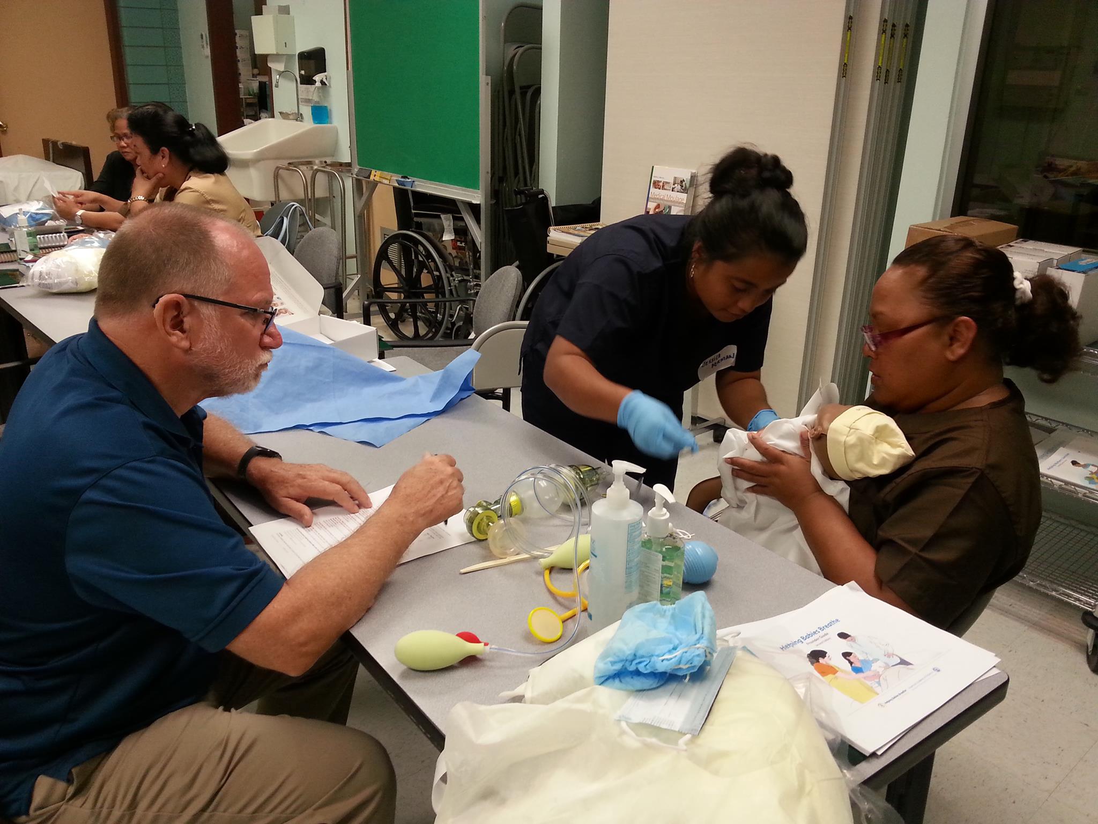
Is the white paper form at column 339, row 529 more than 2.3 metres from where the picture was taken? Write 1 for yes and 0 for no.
0
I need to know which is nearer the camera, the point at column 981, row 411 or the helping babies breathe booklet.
The closer one is the helping babies breathe booklet.
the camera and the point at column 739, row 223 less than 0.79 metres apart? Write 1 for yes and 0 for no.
0
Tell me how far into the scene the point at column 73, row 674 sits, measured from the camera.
Depth: 1.24 metres.
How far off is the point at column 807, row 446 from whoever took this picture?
It's roughly 1.52 metres from the lens.
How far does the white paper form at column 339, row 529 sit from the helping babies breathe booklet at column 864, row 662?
~0.67 metres
